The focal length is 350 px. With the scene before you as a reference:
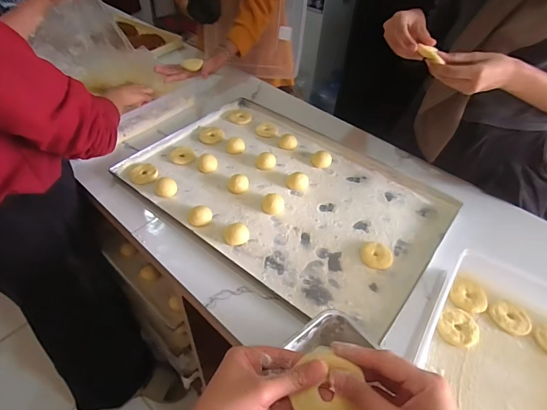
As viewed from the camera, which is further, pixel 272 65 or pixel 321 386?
pixel 272 65

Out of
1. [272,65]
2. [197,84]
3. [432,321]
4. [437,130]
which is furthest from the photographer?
[272,65]

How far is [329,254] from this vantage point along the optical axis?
62.8cm

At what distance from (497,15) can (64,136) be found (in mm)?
746

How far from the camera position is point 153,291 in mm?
757

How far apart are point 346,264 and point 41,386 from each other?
46.53 inches

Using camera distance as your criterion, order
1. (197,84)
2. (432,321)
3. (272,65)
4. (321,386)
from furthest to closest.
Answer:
(272,65) → (197,84) → (432,321) → (321,386)

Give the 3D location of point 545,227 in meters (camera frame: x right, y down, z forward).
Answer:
(0.528, 0.044, 0.685)

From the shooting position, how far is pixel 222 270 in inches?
23.36

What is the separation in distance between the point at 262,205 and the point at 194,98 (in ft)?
1.40

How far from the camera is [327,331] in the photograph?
0.48m

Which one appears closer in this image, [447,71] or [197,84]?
[447,71]

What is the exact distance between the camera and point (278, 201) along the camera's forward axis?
0.69m

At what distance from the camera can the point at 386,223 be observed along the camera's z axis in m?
0.68

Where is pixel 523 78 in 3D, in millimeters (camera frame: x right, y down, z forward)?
(401, -203, 566)

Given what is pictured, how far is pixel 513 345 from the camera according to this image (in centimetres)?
51.4

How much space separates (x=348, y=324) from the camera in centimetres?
45.0

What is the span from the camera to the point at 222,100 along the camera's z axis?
3.081 ft

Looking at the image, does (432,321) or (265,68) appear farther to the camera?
(265,68)

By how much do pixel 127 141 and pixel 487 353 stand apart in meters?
0.79

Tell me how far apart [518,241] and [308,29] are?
1.57m

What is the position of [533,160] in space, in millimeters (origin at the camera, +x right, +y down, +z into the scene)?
(512, -88, 696)

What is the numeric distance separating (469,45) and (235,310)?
63.0cm
